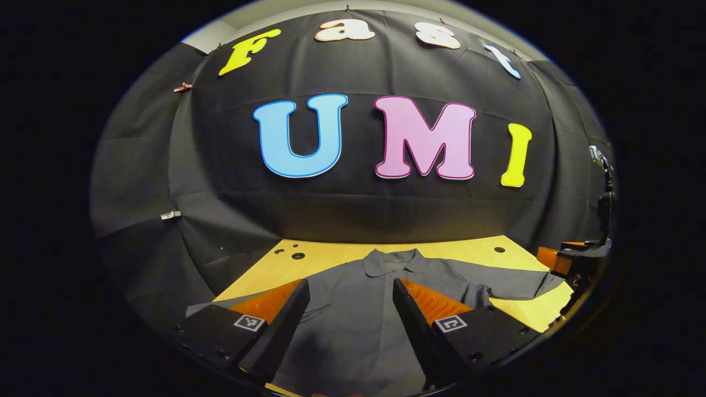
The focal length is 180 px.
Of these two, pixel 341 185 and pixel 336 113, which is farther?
pixel 341 185

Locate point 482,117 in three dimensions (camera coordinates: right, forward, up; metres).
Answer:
(0.471, 0.452, 0.341)

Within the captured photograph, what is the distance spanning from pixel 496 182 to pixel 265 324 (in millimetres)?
806

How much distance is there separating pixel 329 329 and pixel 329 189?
499mm

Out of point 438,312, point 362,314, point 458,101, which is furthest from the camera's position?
point 458,101

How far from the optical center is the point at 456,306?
0.086m

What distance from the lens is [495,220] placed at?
61.9cm

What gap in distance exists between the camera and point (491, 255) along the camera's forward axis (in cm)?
53.4

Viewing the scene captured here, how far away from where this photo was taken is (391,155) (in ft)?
1.805

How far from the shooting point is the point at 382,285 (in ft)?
1.477

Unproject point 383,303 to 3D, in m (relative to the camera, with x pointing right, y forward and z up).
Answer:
(0.076, 0.363, -0.296)

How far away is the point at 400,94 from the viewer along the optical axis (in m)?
0.470

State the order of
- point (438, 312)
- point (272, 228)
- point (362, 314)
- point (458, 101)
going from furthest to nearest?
point (272, 228)
point (458, 101)
point (362, 314)
point (438, 312)

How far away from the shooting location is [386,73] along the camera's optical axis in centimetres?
44.4

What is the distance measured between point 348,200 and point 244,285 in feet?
1.624

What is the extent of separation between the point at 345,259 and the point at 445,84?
0.809 m

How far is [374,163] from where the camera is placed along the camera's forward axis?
571 mm

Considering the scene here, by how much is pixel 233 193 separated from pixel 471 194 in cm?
99.1

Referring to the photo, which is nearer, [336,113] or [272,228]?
[336,113]

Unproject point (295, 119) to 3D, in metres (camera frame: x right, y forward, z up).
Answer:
(-0.196, 0.529, 0.310)

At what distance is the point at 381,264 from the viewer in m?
0.559

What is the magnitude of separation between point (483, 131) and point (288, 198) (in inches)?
31.33
